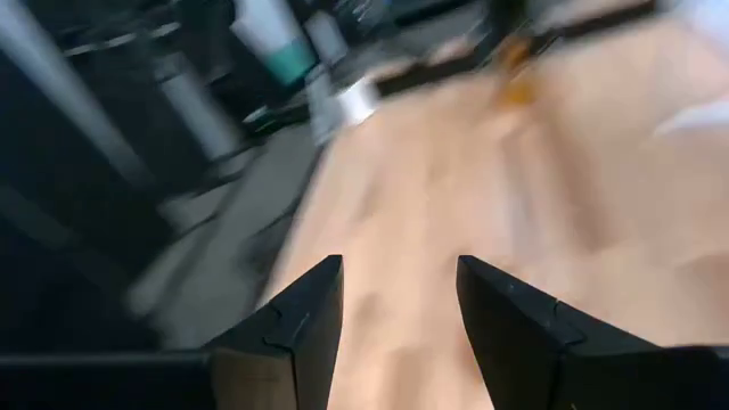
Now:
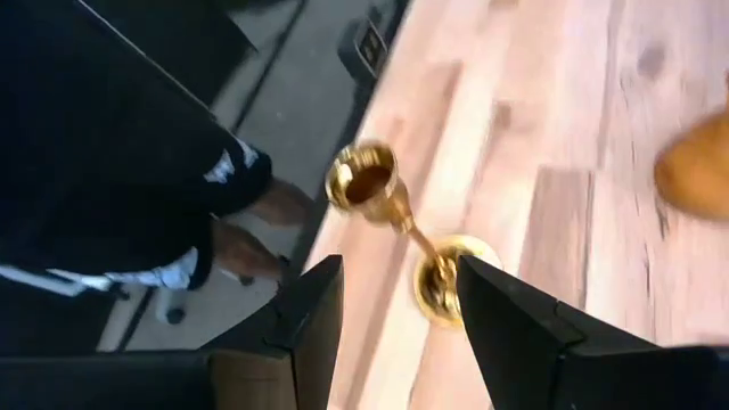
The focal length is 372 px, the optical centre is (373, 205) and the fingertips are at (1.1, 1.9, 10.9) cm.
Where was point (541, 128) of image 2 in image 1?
[395, 316]
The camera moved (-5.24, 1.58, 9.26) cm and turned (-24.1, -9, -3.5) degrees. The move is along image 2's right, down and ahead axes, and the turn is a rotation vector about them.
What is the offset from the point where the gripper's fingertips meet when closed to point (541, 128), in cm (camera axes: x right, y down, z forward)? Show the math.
Same point in image 1: (395, 316)
Lens distortion: small
Corrected for the turn = (395, 316) rotated by (24.1, 9, 3.5) degrees = (452, 159)
Shift in x = 452 − 541 = -89 px
Pixels from centre = 452 − 373 = 79 px
Depth = (focal length × move right − pixels from centre × move ahead) / shift = (372 × (-5.24) − 79 × 9.26) / (-89) = (-1949.28 − 731.54) / (-89) = -2680.82 / (-89) = 30.1 cm
Right of the camera = (x − centre x) × depth / focal length = (541 − 373) × 30.1 / 372 = 13.6 cm
Down from the camera = (y − centre y) × depth / focal length = (128 − 205) × 30.1 / 372 = -6.2 cm
From the fingertips = (right, down, depth) − fingertips = (13.6, -6.2, 30.1) − (1.1, 1.9, 10.9) = (12.5, -8.1, 19.2) cm
Would the fingertips close on that exact spot? no
